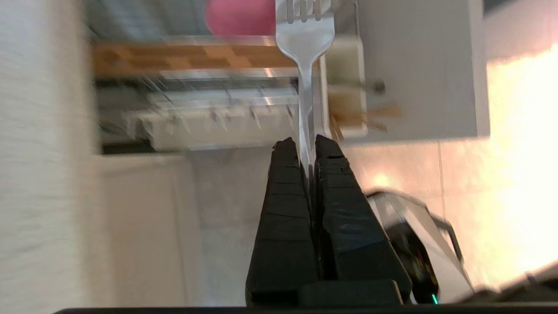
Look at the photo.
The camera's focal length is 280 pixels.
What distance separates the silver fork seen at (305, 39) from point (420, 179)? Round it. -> about 1.17 meters
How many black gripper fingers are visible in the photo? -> There are two black gripper fingers visible.
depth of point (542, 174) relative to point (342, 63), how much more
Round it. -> about 0.76 meters
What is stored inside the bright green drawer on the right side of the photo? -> The drawer on the right isn't bright green; it is white or light grey.
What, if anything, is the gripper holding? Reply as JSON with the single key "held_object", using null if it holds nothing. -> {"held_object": "fork"}
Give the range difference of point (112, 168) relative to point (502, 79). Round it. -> about -0.83 meters
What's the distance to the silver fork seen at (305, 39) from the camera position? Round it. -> about 0.13 meters
